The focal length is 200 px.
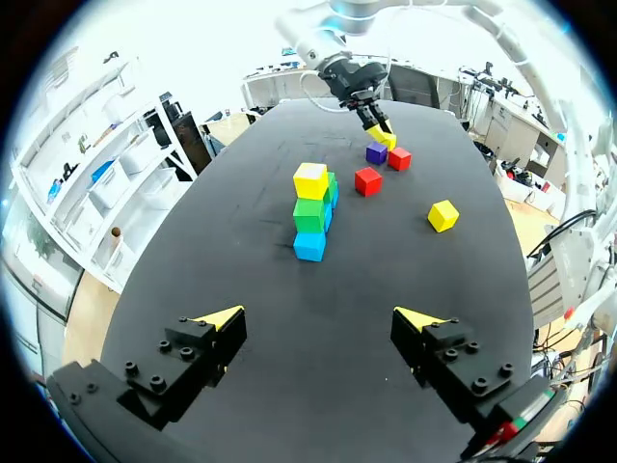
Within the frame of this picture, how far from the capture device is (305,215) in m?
0.217

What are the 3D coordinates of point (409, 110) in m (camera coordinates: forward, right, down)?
(0.537, 0.307, -0.421)

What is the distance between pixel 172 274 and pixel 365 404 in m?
0.325

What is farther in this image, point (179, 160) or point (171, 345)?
point (179, 160)

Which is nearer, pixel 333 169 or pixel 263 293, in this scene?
pixel 263 293

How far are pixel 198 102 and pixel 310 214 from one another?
2.501 metres

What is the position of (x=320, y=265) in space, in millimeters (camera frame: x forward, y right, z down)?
(248, 3, 36)

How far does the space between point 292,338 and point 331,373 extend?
5.7 centimetres

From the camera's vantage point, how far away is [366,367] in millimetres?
170

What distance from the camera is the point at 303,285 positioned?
23.4 cm

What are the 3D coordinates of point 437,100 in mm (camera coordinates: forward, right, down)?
(817, 681, -771)

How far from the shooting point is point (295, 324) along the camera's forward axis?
0.679ft

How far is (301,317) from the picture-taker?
0.211 meters

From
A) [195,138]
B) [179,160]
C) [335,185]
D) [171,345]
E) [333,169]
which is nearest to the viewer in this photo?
[171,345]

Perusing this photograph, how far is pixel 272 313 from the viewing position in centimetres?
21.7

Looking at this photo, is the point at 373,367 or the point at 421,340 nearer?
the point at 421,340

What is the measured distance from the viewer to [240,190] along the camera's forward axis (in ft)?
1.178

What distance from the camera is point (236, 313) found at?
0.093 metres

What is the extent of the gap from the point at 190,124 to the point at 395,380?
7.272 feet

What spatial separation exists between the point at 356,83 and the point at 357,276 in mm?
336

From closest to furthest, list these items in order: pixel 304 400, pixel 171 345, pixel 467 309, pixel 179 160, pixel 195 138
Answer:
pixel 171 345
pixel 304 400
pixel 467 309
pixel 179 160
pixel 195 138

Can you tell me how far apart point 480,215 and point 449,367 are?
0.323 metres

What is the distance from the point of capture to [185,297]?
9.38 inches
